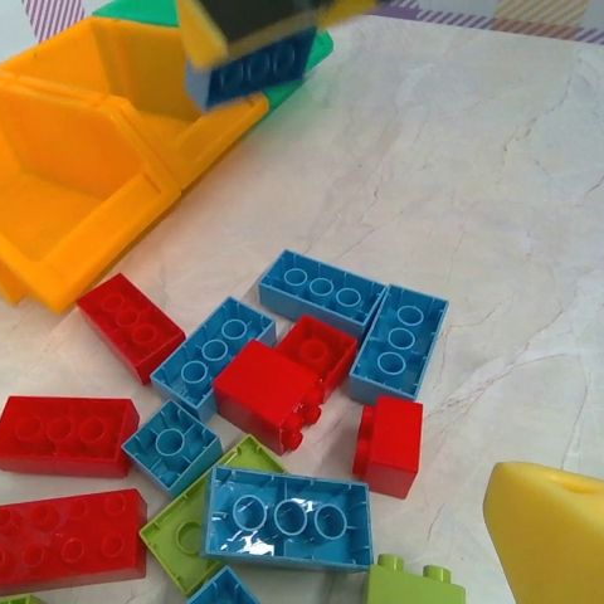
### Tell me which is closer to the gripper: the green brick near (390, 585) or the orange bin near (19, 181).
green brick

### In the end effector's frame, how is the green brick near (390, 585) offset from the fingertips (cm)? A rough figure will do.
5 to the right, 9 down, 4 forward

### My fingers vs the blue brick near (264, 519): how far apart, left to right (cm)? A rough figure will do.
1 to the right

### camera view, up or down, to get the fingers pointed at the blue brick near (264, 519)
down

